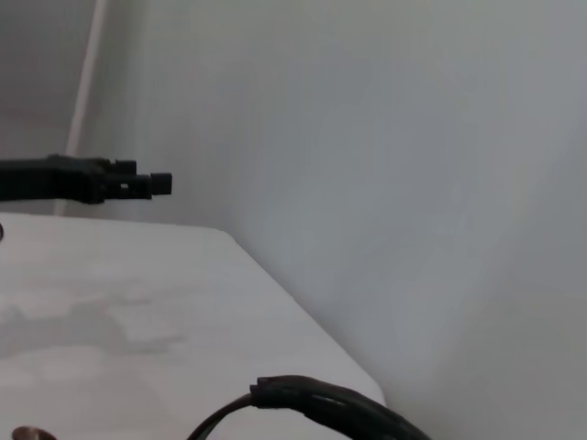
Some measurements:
The surface at (x=562, y=205) to the surface at (x=328, y=76), how far? No need to be exact.
approx. 344 mm
The surface at (x=240, y=236) — depth? No need to be exact.
approx. 853 mm
How far does the camera sit from the surface at (x=562, y=205)? No need to be exact.
approx. 469 mm
Tell me how far into the scene the surface at (x=337, y=212) sits, measured from the camera. No need to be exact.
approx. 685 mm
Which has the lower depth value, the surface at (x=123, y=46) or the surface at (x=330, y=181)?
the surface at (x=330, y=181)
Report the depth value at the surface at (x=328, y=76). No need to be exact.
approx. 706 mm
Between the surface at (x=123, y=46) and the surface at (x=337, y=212), what's the distance? No need to be exact.
approx. 817 mm
